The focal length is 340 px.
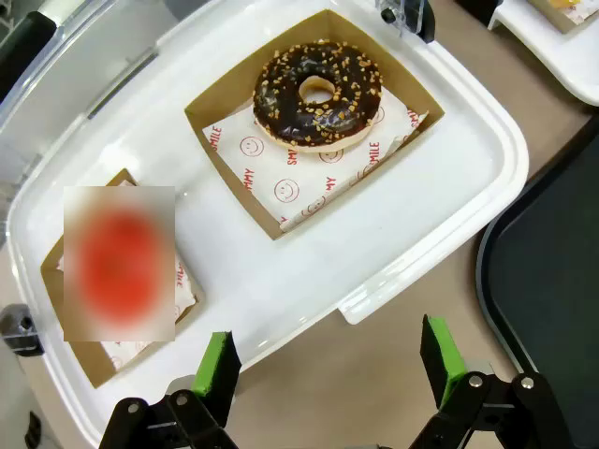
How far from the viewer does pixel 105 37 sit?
22.7cm

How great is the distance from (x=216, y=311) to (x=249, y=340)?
0.109 feet

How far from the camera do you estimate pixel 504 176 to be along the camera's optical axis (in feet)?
0.654

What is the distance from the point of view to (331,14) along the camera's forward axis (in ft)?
0.751

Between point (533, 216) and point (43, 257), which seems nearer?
point (533, 216)

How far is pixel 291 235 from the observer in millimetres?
242

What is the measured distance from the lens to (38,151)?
0.898 ft

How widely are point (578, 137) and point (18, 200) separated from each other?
1.847 ft

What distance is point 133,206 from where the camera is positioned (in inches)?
9.63

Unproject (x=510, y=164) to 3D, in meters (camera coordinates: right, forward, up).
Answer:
(0.145, 0.199, 0.045)

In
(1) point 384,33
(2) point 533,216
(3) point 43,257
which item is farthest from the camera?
(3) point 43,257

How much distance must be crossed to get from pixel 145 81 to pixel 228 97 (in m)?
0.114

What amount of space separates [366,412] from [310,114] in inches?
8.32

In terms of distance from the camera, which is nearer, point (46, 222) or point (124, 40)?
point (124, 40)

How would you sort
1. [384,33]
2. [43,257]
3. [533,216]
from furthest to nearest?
[43,257] > [384,33] > [533,216]

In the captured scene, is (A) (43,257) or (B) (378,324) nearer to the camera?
(B) (378,324)

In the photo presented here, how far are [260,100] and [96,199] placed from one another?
6.37 inches

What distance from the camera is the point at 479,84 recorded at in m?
0.207

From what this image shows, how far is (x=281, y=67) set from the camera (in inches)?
8.77

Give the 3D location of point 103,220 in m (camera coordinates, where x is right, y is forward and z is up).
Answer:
(-0.159, 0.245, 0.008)

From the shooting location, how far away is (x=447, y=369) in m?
0.099

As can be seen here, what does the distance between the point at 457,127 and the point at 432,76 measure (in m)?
0.043

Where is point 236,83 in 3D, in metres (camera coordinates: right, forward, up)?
(-0.048, 0.242, 0.112)
